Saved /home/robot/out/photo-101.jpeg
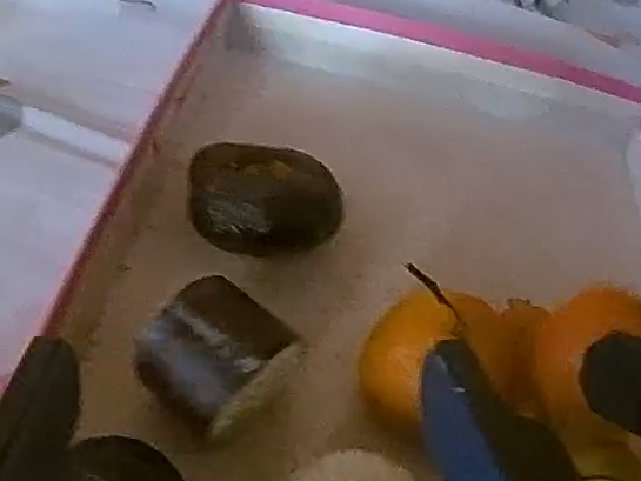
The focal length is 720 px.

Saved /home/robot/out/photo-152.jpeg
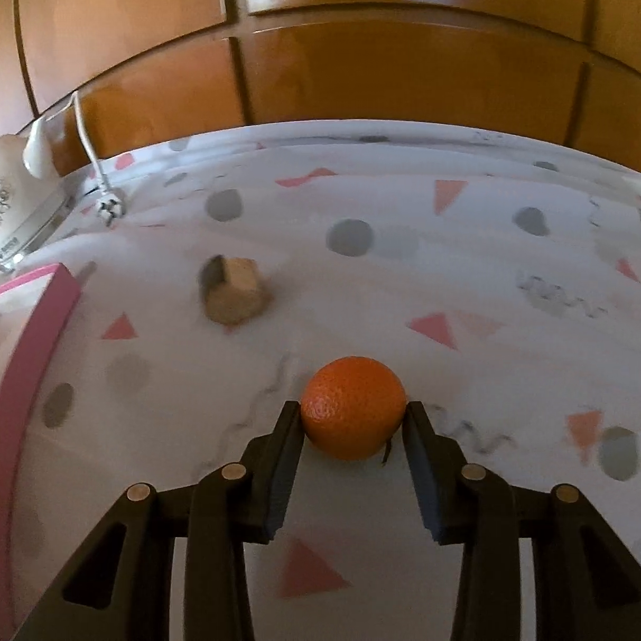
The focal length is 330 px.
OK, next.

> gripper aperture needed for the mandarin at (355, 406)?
I'd say 3.5 cm.
